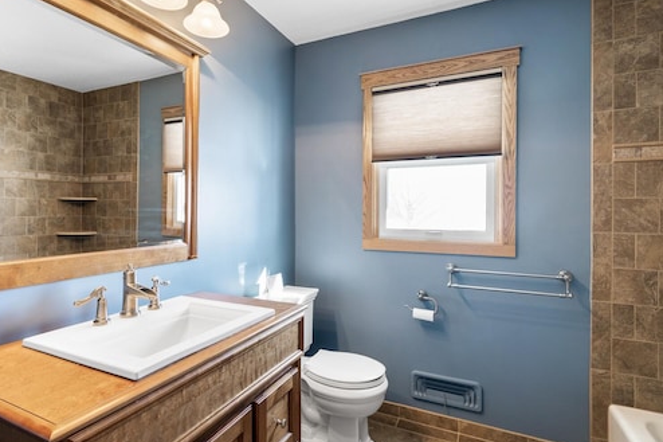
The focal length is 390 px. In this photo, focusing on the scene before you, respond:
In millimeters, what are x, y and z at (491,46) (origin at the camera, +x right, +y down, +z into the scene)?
(892, -983, 2251)

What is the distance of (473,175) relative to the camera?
240 centimetres

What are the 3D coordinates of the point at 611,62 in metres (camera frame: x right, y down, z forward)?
(1.39, -0.79, 2.05)

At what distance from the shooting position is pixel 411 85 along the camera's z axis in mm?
2420

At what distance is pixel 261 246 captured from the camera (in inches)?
93.2

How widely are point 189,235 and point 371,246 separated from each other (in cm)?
120

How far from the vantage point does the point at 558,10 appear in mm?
2134

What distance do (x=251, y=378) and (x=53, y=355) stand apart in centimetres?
58

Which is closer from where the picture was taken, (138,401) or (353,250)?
(138,401)

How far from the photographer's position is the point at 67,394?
2.67 feet

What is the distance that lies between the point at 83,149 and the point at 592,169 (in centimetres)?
233

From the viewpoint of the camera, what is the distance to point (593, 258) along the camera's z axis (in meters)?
2.11

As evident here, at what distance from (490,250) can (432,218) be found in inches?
15.2

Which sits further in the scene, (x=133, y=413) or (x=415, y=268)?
(x=415, y=268)

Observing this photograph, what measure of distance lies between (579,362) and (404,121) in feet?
5.24

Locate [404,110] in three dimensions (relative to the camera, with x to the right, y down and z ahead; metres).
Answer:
(0.45, -0.69, 2.46)

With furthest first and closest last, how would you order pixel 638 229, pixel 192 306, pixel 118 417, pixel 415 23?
pixel 415 23, pixel 638 229, pixel 192 306, pixel 118 417

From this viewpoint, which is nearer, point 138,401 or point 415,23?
point 138,401

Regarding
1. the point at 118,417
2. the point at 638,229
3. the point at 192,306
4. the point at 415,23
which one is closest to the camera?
the point at 118,417

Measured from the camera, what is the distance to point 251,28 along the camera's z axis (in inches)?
86.9

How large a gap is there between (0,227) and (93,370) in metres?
0.53

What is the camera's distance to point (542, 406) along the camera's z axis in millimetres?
2215

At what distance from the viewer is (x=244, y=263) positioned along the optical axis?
7.24 feet
